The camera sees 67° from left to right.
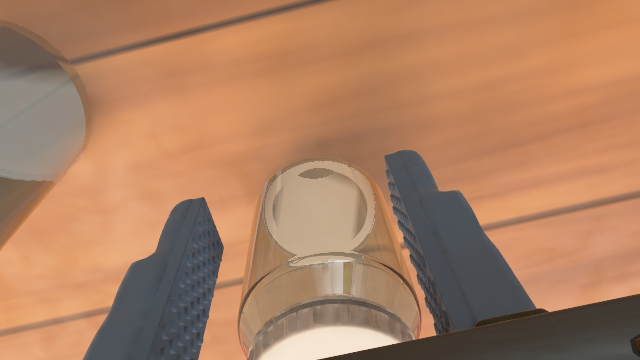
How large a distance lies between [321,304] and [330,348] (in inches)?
0.51

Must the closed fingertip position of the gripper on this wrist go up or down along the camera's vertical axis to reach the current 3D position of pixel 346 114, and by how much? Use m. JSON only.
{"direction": "up", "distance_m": 0.037}

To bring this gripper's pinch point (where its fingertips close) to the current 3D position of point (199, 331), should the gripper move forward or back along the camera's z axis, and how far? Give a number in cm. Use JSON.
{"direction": "back", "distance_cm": 3.2}

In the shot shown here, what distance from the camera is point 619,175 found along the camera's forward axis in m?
0.25

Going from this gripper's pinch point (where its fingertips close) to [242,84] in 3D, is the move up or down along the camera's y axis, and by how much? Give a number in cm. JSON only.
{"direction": "up", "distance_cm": 5.0}

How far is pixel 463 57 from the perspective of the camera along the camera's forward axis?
216 millimetres

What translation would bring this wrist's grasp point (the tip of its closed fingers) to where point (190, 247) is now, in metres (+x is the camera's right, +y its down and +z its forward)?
(-0.028, 0.011, -0.025)

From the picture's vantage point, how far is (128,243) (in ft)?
0.82

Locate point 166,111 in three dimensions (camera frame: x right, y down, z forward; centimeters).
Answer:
(-6.9, -3.1, 22.1)

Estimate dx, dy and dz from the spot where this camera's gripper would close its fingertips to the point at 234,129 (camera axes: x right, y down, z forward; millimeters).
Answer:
(-34, -31, 73)

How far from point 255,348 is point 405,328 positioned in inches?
1.80

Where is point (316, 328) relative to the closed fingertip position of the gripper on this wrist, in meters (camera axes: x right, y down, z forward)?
(0.005, 0.035, -0.015)

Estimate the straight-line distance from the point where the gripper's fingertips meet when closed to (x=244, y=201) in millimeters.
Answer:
96

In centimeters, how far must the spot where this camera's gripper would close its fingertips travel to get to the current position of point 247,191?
9.3

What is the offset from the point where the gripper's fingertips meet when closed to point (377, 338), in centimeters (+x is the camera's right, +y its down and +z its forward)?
(2.2, 3.8, -1.3)

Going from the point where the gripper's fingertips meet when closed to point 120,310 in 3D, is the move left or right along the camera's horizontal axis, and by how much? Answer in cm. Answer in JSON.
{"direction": "left", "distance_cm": 3.8}

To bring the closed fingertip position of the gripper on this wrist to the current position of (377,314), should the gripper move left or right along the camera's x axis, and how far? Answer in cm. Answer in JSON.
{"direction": "right", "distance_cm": 2.3}

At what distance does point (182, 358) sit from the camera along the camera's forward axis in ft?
0.35

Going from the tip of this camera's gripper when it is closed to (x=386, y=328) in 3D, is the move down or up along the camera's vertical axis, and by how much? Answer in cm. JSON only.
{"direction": "down", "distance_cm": 3.6}

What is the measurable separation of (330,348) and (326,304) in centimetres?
1.2
